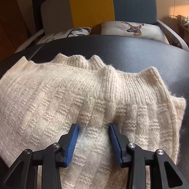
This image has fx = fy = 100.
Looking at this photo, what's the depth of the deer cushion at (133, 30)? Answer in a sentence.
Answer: I'd estimate 54.4 cm.
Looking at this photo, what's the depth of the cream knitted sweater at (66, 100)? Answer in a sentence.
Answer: I'd estimate 13.8 cm.
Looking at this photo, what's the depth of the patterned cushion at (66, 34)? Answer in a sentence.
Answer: I'd estimate 65.5 cm.
